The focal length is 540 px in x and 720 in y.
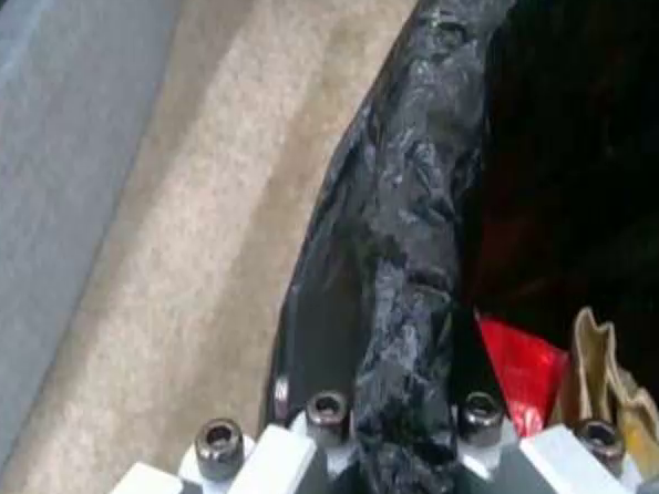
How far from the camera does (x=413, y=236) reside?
106mm

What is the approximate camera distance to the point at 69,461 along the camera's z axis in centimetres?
44.9

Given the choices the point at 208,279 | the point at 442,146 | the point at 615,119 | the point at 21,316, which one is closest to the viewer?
the point at 442,146

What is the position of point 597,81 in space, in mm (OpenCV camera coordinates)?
(92, -43, 187)

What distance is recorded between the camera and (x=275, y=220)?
536 mm

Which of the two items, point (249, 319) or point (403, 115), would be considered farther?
point (249, 319)

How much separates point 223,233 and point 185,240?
0.038 m

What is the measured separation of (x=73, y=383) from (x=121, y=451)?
7.2 cm

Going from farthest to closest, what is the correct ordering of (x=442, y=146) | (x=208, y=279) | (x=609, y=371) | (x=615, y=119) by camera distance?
(x=208, y=279)
(x=609, y=371)
(x=615, y=119)
(x=442, y=146)

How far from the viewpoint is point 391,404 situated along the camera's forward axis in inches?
3.63

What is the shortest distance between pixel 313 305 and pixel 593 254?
172 mm

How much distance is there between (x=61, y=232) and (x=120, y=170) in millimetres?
95

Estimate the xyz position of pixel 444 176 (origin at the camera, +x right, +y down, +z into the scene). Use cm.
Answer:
(2.3, -1.1, 11.1)

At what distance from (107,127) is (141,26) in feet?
0.326

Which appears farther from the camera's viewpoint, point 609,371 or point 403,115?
point 609,371

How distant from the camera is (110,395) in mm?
471

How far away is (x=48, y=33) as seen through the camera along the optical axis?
44.1 centimetres

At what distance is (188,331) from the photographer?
0.491 m

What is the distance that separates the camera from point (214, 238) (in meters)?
0.533

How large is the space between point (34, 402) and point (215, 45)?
1.176 ft

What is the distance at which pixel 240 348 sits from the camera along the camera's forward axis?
1.574ft

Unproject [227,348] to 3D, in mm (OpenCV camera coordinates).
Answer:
(-91, 68, 481)

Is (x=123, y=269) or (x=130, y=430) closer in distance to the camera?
(x=130, y=430)
